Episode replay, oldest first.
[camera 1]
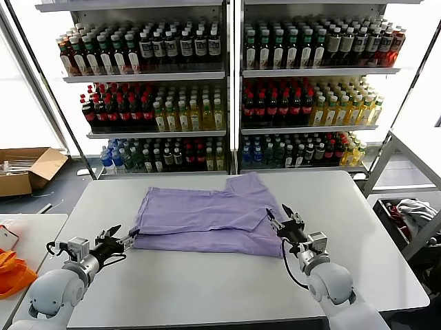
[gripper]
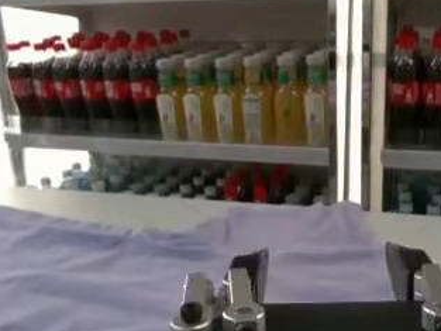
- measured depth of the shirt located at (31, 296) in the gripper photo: 0.396 m.
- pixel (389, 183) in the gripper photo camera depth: 1.105 m.
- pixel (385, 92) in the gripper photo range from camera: 0.924 m.
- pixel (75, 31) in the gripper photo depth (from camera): 1.656 m.
